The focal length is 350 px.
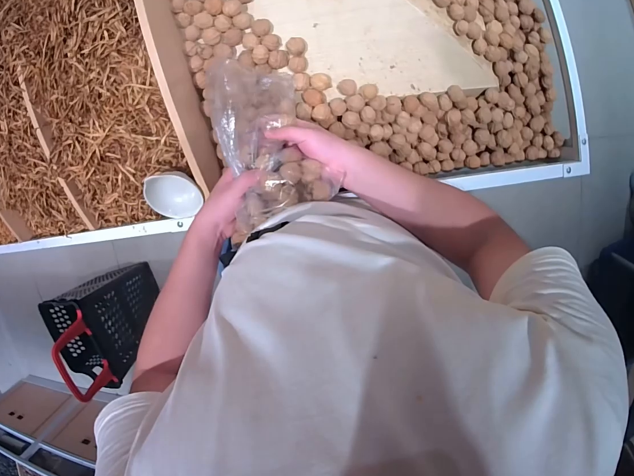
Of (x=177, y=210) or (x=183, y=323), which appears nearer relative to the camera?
(x=183, y=323)

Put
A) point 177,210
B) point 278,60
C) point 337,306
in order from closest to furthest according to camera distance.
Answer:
point 337,306 < point 278,60 < point 177,210

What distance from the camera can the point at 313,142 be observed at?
0.48 meters

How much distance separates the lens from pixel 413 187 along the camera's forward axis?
0.45 meters

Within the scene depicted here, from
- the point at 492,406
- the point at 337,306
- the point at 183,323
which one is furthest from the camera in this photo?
the point at 183,323

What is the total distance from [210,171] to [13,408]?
246.9cm

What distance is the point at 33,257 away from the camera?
5.521 ft

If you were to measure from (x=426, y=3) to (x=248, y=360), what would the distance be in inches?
23.25

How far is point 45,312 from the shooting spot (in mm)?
1146

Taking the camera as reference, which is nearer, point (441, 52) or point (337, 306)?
point (337, 306)

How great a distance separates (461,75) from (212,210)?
0.49 m

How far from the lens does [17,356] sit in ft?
5.99

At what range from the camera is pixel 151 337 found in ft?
1.38

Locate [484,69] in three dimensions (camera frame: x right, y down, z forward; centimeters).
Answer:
(32.1, -29.7, 53.9)

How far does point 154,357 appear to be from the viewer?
40.4 centimetres

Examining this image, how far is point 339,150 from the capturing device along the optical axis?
1.574 feet

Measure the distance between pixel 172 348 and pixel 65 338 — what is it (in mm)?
772

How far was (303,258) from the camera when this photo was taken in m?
0.34

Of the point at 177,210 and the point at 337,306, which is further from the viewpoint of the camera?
the point at 177,210

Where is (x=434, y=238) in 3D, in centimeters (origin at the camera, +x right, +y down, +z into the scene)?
(15.0, 0.3, 43.0)

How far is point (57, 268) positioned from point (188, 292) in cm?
185.9

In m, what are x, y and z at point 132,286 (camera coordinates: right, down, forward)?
(-0.812, 0.229, 1.397)

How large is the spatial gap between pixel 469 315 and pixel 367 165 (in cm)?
29.2
